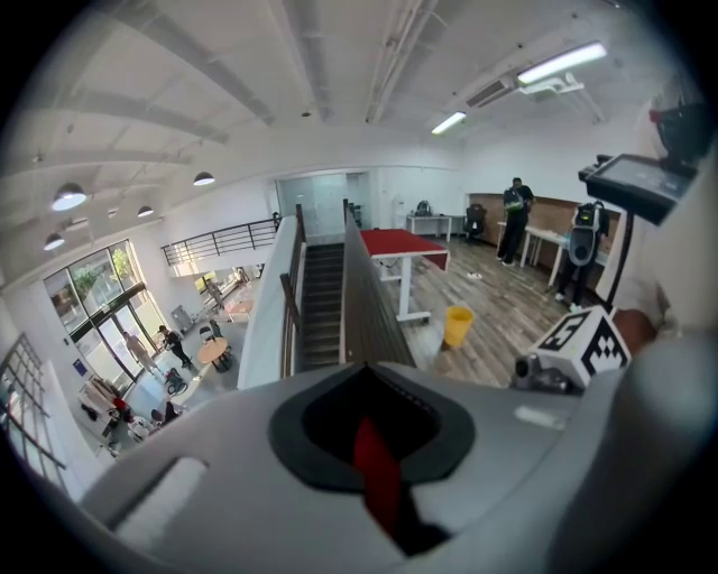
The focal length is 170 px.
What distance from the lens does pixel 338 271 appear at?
12.645ft

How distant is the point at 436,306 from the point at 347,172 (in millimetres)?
4663

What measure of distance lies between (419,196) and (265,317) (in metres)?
4.504

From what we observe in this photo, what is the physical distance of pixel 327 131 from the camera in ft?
10.840

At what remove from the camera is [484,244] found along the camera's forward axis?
3577 millimetres

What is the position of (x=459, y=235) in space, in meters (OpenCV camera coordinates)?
(2.870, -1.345, 4.369)

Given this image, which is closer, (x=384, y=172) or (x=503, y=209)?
(x=503, y=209)

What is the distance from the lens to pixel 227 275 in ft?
23.143

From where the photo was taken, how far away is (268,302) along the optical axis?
7.492ft

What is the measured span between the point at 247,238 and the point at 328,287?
270.6 cm

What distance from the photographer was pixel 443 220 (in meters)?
4.254

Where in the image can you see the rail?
[370,315]

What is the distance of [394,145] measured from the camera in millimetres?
3566

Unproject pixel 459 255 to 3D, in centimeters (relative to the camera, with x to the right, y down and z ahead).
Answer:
(193.0, -53.4, 297.7)

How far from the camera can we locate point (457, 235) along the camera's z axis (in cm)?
436.7

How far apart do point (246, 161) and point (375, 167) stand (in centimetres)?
334.8

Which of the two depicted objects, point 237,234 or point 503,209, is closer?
point 503,209

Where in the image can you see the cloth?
[375,472]
